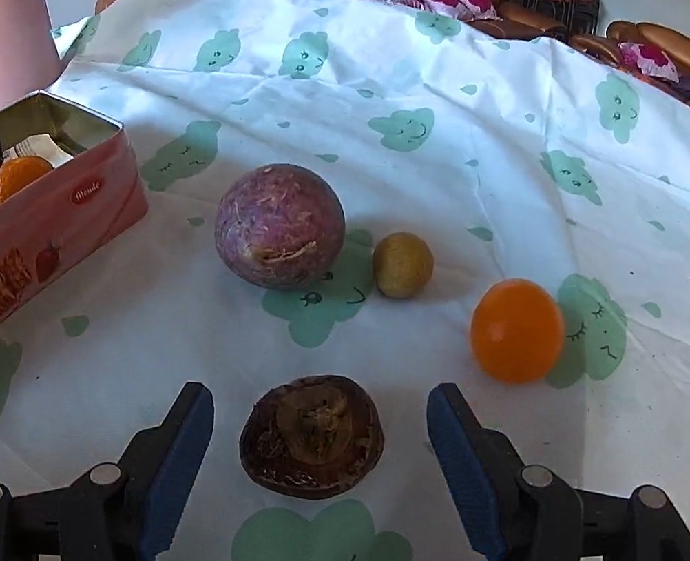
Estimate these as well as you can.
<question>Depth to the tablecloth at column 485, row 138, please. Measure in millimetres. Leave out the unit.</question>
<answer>258</answer>
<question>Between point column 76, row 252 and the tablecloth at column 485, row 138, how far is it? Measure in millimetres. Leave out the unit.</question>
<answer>249</answer>
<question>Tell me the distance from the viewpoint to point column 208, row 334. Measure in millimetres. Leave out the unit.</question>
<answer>152</answer>
